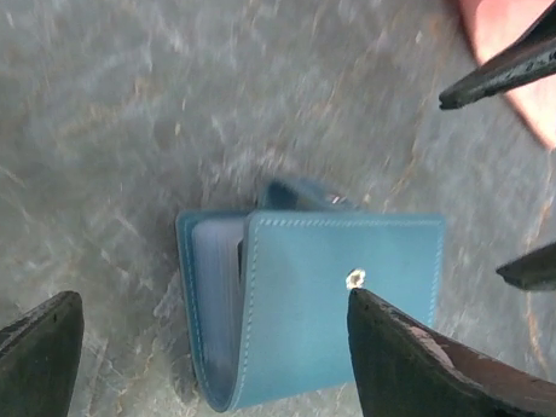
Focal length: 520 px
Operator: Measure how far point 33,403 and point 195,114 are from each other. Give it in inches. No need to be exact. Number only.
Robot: 6
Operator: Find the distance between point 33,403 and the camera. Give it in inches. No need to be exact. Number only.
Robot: 4
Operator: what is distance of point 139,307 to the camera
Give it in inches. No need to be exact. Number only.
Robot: 7
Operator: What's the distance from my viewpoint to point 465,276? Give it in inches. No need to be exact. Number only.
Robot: 12
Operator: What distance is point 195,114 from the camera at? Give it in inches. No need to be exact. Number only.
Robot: 9
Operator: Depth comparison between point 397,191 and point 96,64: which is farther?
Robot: point 397,191
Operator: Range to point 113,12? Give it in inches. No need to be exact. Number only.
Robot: 8
